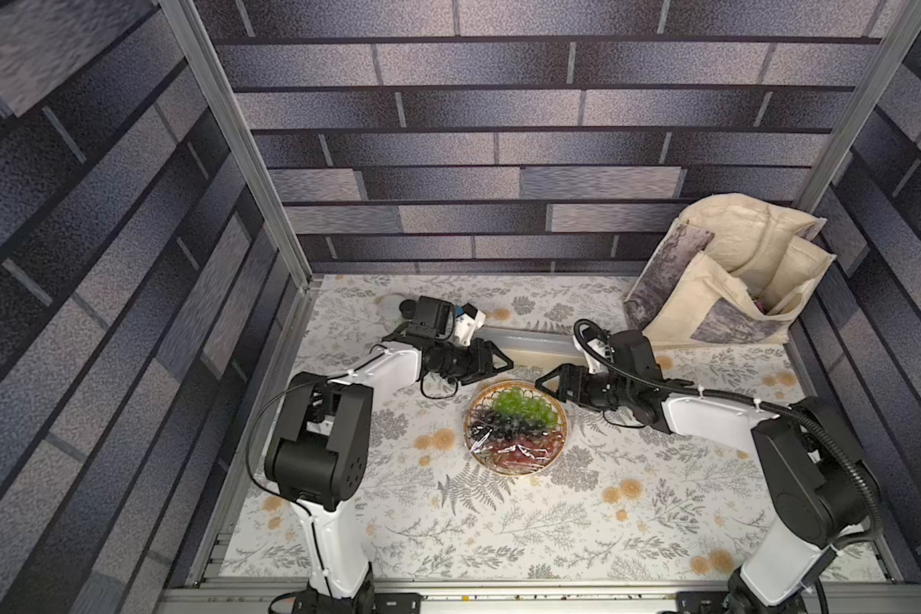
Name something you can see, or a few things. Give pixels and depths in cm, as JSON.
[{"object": "beige canvas tote bag", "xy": [731, 270], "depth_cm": 109.1}]
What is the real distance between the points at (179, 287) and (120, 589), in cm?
45.6
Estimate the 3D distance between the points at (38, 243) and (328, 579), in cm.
53.0
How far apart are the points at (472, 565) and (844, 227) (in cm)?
96.8
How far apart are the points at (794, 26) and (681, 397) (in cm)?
68.9
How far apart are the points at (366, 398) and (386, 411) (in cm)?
48.5
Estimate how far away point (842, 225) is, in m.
0.988
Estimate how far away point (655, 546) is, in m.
0.830
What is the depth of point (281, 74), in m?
0.885
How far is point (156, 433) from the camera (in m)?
0.758
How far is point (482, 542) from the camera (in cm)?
83.2
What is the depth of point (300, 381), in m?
0.542
